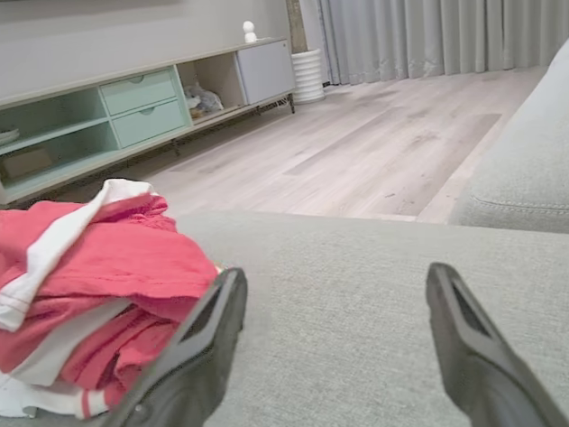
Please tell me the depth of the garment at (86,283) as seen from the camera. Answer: Approximately 279 millimetres
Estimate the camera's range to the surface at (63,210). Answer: Approximately 352 millimetres
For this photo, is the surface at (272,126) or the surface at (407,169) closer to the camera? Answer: The surface at (407,169)
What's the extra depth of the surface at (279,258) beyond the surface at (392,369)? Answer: Approximately 168 millimetres
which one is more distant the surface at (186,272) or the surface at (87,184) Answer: The surface at (87,184)
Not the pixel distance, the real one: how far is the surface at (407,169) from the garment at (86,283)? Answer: Approximately 1532 millimetres
